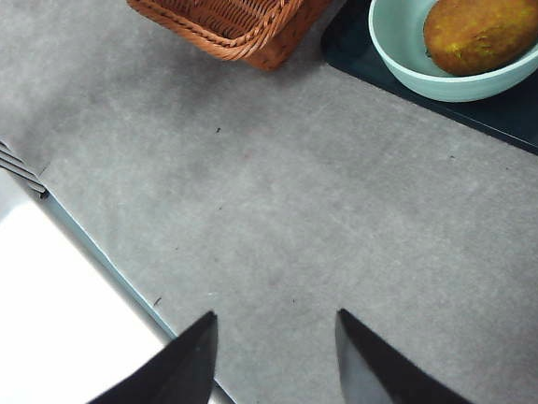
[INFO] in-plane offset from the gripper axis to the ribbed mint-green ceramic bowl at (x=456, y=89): right by 0.110 meters and up by 0.055 meters
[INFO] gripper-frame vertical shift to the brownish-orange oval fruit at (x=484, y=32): up by 0.088 meters
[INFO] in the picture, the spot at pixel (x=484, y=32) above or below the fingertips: above
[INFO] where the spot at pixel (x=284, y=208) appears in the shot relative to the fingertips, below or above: above
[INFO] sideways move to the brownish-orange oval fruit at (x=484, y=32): right by 0.129 meters
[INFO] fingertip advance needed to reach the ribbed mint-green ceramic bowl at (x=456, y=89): 0.166 meters
